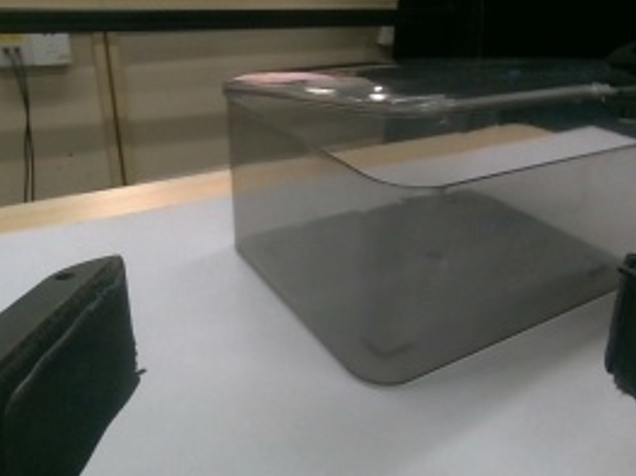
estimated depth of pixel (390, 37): 1784 mm
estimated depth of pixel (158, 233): 353 mm
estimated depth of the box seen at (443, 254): 210 mm
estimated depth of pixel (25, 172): 1319 mm
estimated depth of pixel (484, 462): 203 mm
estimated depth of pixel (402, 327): 220 mm
